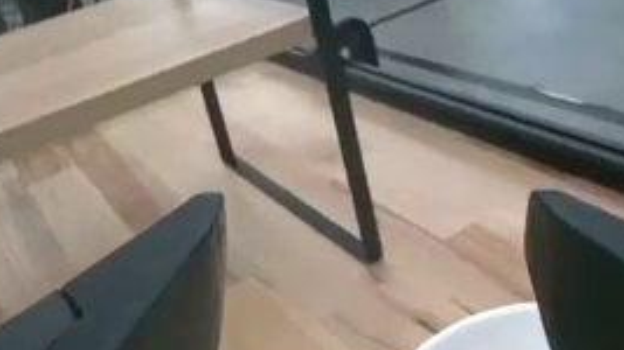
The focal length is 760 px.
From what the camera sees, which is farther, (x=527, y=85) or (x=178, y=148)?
(x=527, y=85)

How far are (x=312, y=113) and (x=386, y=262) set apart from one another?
0.739 ft

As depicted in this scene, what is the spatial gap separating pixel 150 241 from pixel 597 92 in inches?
100.27

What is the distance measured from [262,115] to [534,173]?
24.9cm

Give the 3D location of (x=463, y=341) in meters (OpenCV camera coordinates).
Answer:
(0.044, 0.048, 0.229)

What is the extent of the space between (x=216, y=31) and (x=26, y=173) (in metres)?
0.339

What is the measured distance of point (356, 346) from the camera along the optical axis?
1.218 ft

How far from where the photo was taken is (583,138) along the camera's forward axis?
18.23 inches

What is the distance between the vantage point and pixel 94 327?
0.069 m

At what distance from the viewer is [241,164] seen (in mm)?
567

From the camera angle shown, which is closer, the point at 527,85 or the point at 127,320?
the point at 127,320

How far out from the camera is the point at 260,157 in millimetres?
568

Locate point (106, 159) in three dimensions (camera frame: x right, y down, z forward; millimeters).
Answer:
(-171, -14, 631)

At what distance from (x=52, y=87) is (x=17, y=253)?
22.4 cm

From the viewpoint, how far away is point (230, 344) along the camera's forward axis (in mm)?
393

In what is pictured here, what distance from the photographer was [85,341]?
0.066 meters

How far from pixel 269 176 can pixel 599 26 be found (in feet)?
8.767

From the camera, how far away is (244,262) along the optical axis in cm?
45.3

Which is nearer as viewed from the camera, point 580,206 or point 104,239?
point 580,206

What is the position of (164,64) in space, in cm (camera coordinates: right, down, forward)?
(-6.6, -5.0, 33.7)

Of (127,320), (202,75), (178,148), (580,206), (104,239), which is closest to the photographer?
(127,320)

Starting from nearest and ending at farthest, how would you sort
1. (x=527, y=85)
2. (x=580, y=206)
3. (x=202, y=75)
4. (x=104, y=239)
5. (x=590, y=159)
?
(x=580, y=206), (x=202, y=75), (x=590, y=159), (x=104, y=239), (x=527, y=85)

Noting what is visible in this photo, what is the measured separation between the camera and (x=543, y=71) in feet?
8.671
